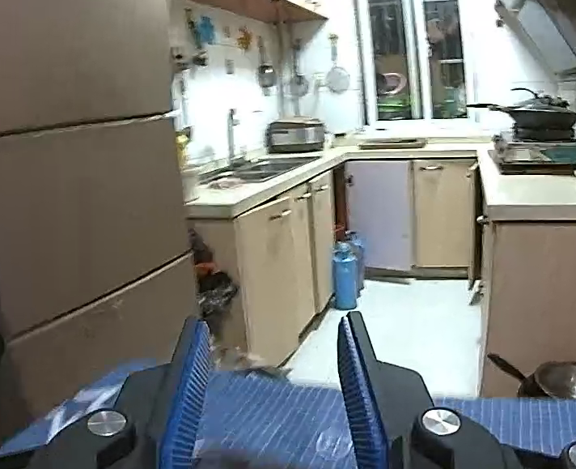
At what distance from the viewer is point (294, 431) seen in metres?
0.577

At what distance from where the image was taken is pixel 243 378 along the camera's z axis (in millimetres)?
709

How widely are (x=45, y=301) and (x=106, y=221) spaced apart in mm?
214

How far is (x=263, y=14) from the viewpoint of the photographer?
275.5 centimetres

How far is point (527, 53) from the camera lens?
2.729 metres

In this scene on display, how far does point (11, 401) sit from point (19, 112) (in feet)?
1.769

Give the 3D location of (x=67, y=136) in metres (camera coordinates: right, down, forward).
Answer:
(-0.412, -0.179, 0.857)

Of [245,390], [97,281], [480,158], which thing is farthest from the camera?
[480,158]

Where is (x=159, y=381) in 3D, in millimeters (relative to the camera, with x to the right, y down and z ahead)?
(-25, 30, 95)

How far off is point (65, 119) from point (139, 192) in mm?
254

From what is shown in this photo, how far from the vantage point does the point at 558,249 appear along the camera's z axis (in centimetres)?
127.8

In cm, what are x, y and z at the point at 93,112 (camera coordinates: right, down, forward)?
(-38.4, -23.6, 91.2)

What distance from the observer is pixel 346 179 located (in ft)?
9.734

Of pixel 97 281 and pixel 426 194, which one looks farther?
pixel 426 194

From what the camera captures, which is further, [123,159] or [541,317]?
[541,317]

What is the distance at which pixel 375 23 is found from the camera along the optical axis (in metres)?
3.182

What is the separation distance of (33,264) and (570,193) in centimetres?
145.2

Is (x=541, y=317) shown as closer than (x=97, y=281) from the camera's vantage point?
No

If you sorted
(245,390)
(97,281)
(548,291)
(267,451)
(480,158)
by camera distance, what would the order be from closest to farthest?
1. (267,451)
2. (245,390)
3. (97,281)
4. (548,291)
5. (480,158)

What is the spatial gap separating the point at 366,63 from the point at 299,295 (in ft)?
6.109

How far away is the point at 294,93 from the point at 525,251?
236.8cm

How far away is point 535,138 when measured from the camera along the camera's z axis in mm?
1797

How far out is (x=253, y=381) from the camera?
697 millimetres
